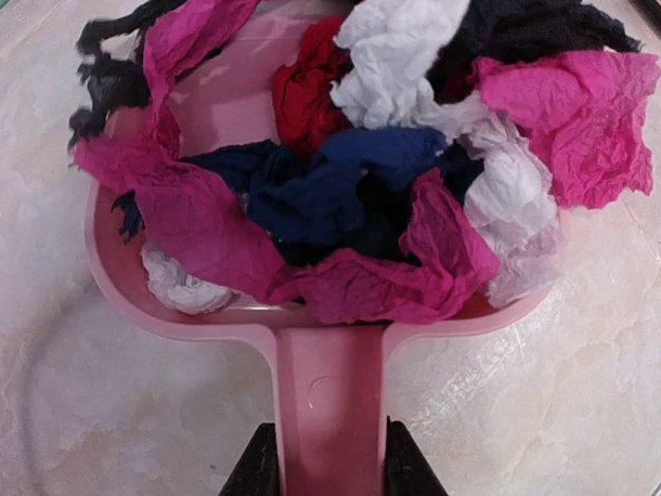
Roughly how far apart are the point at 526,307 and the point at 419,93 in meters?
0.058

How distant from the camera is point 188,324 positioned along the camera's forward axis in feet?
0.287

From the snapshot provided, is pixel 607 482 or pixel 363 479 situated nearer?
pixel 363 479

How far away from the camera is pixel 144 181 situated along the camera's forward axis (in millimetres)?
89

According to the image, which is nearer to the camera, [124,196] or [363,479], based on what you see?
[363,479]

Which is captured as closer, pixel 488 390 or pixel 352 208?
pixel 352 208

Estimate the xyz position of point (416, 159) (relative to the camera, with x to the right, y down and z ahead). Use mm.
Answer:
(19, -19, 82)

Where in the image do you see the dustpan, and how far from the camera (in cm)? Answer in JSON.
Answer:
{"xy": [327, 390], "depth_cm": 7.9}

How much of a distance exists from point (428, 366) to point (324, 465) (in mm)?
54

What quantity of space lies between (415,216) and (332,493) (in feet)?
0.223

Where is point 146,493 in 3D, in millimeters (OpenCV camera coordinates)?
(-65, 87, 106)

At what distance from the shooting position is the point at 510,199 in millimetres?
83

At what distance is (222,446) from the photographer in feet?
0.363

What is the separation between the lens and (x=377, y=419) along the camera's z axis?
0.253ft

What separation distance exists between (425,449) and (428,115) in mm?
102

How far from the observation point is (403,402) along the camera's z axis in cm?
11.5

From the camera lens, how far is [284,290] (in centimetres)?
9.1

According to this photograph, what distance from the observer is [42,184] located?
122 mm
